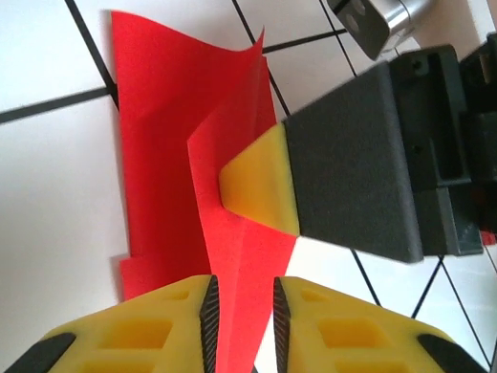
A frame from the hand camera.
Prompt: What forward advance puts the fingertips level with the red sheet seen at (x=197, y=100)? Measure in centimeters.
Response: 10.5 cm

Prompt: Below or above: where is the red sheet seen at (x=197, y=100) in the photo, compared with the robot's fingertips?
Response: above

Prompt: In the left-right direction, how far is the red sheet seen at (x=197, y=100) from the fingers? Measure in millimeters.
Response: 23 mm left

